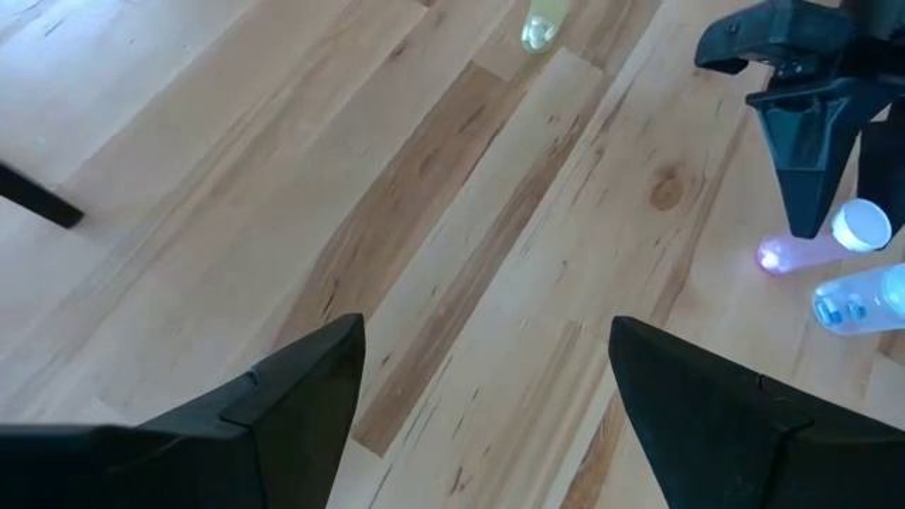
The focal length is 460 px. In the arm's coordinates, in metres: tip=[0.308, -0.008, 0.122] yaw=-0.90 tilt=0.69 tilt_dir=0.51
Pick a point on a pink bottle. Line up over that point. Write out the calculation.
Pink bottle: at (792, 255)
Spot straight below the gripper: (441, 381)
Error right in the picture ≈ 0.202 m
Error up in the picture ≈ 0.071 m
Picture right, in the arm's axes = (cos(yaw), sin(yaw)) = (cos(-0.90), sin(-0.90)) = (0.622, -0.783)
Picture up, in the arm's axes = (-sin(yaw), cos(yaw)) = (0.783, 0.622)
Move = error right × picture right + error up × picture up = 0.202 × (0.622, -0.783) + 0.071 × (0.783, 0.622) = (0.181, -0.114) m
Target = tip + move = (0.308, -0.008) + (0.181, -0.114) = (0.489, -0.122) m
Length of the move = √(0.181² + (-0.114)²) = 0.214 m
Lined up already (within 0.02 m)? 0.214 ≥ 0.02, so no
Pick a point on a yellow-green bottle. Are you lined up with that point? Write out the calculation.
Yellow-green bottle: at (538, 30)
Spot straight below the gripper: (441, 381)
Error right in the picture ≈ 0.059 m
Error up in the picture ≈ 0.220 m
Picture right, in the arm's axes = (cos(yaw), sin(yaw)) = (cos(-0.90), sin(-0.90)) = (0.622, -0.783)
Picture up, in the arm's axes = (-sin(yaw), cos(yaw)) = (0.783, 0.622)
Move = error right × picture right + error up × picture up = 0.059 × (0.622, -0.783) + 0.220 × (0.783, 0.622) = (0.209, 0.091) m
Target = tip + move = (0.308, -0.008) + (0.209, 0.091) = (0.517, 0.083) m
Length of the move = √(0.209² + 0.091²) = 0.228 m
Lined up (within 0.02 m)? 0.228 ≥ 0.02, so no
